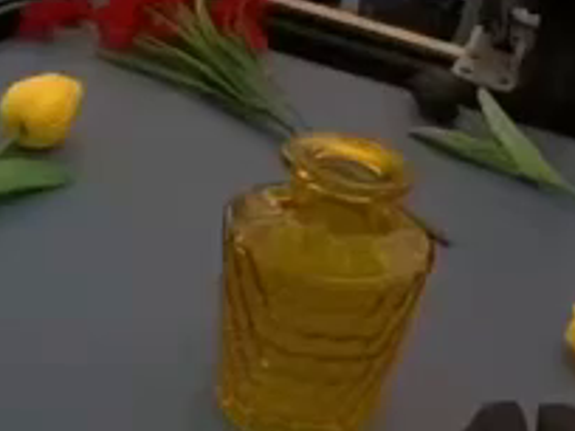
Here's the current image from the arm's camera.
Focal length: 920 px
Figure out whether pixel (x=238, y=342) or pixel (x=567, y=291) is nearer the camera.

Pixel (x=238, y=342).

Which is farther away in this picture, pixel (x=410, y=156) or pixel (x=384, y=88)?

Pixel (x=384, y=88).

Quick one: depth of pixel (x=314, y=207)? Spell it out.

Thirty centimetres.

What's the distance from my viewpoint to pixel (x=269, y=232)? Spell it out.

Thirty-one centimetres.

